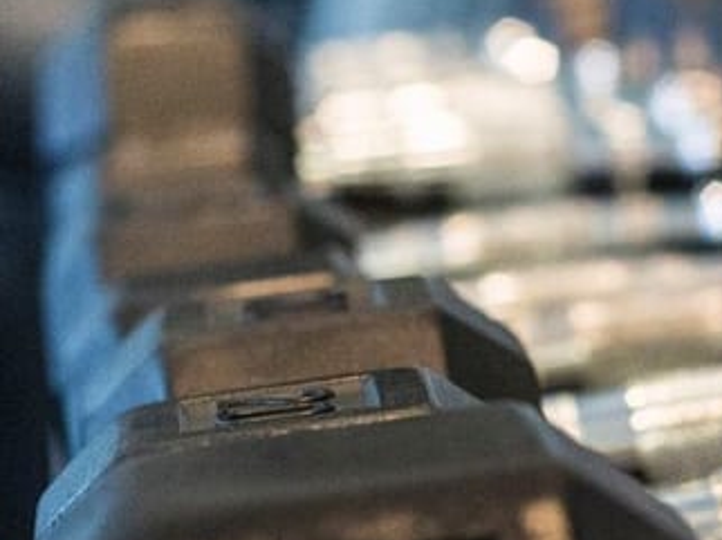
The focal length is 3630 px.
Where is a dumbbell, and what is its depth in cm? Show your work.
Position in the image: (299, 343)
Endpoints: (75, 384), (510, 334)
Apparent size = √((510 − 75)² + (384 − 334)²) = 438 px
Physical size ≈ 9.7 cm
Distance from the camera = focal length × physical size / apparent size = 3630 × 9.7 / 438 = 80.4 cm
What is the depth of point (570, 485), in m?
0.629
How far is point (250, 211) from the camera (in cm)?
104.8
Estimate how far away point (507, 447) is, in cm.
63.8
